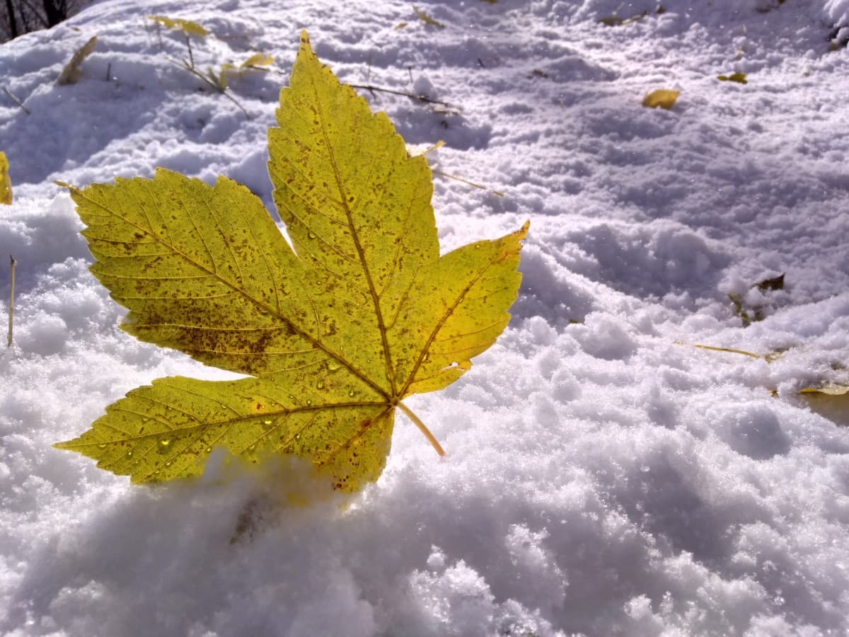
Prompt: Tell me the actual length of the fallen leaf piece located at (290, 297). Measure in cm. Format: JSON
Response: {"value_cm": 11.9}

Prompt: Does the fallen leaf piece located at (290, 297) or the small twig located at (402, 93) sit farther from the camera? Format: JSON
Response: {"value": "small twig"}

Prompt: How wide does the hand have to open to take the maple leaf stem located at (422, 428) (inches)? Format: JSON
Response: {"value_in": 0.1}

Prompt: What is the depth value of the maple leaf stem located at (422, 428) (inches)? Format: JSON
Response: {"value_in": 7.3}

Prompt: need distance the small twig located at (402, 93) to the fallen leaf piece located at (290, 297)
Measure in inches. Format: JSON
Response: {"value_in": 12.2}

